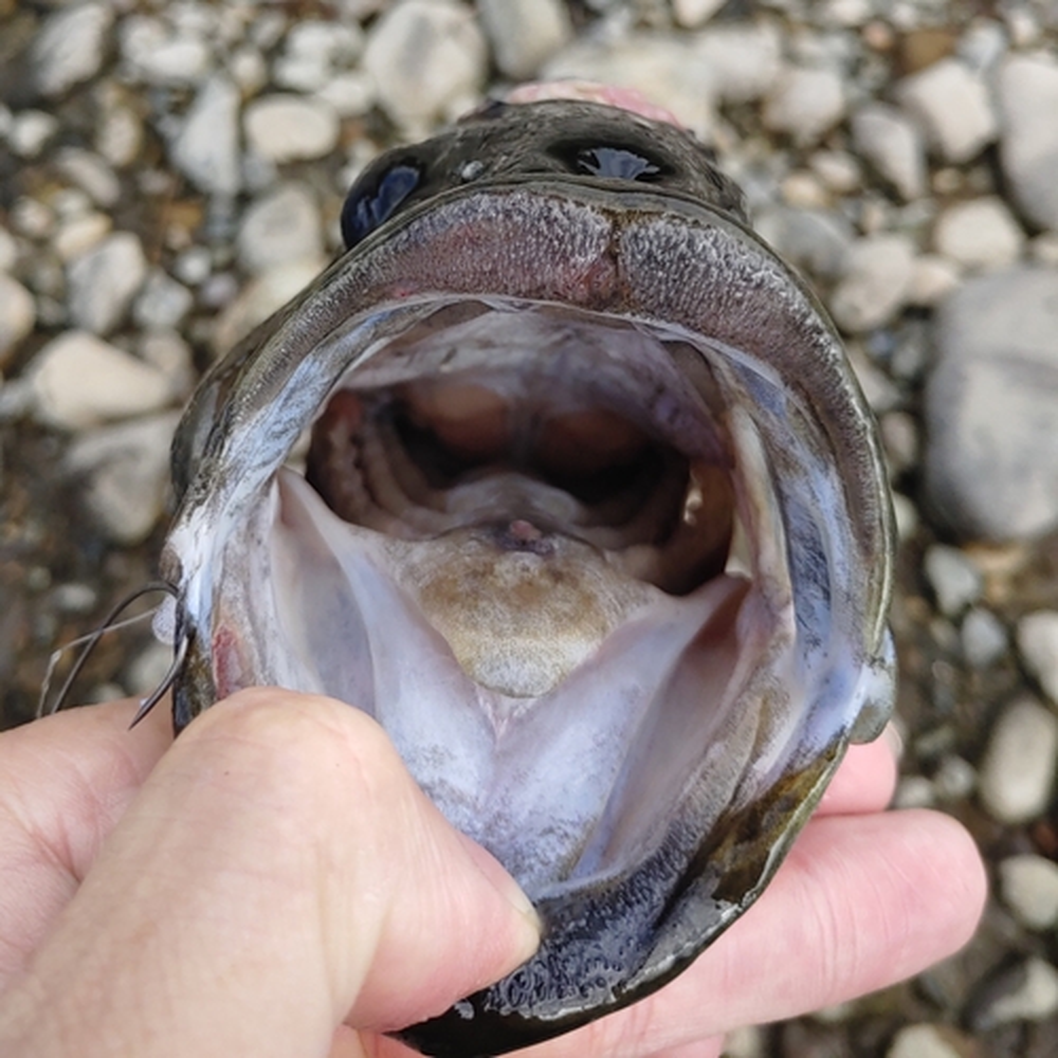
what is distance between the gray pebble located at x=92, y=384 and the spot at pixel x=676, y=758
Measure in cm.
24.7 cm
Distance between the spot at pixel x=667, y=546 and the spot at pixel x=515, y=853 please
Measure in cm.
7.4 cm
What's the depth of the gray pebble located at x=92, y=384 in this frame? Measure in cm.
47.4 cm
The spot at pixel x=676, y=758 vs the spot at pixel x=326, y=53, which is nearer the lens?
The spot at pixel x=676, y=758
